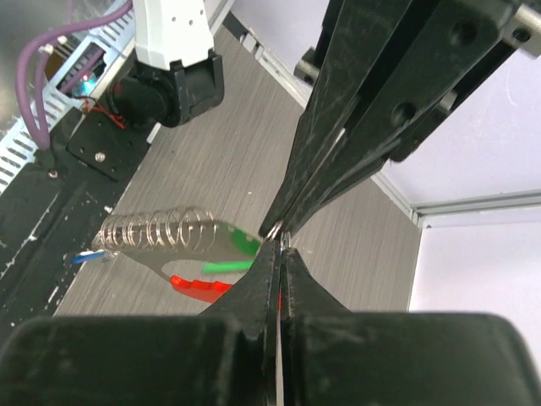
Input: Checking: how far is the point at (230, 166) from my camera right now?
Output: 572 millimeters
Input: Checking: how far is the point at (43, 57) from my camera right now?
Output: 408 millimeters
Input: Checking: how far is the point at (81, 247) from my camera right now?
Output: 419 millimeters
Input: Checking: how far is the point at (423, 285) from my camera right now?
Output: 908 millimeters
Input: Checking: how far is the point at (79, 183) from my camera right now?
Output: 424 millimeters
Input: Checking: how far is the point at (327, 120) from my camera right now?
Output: 145 millimeters
Input: How far does the point at (232, 198) lie from the point of view of this shot?
Output: 565 millimeters
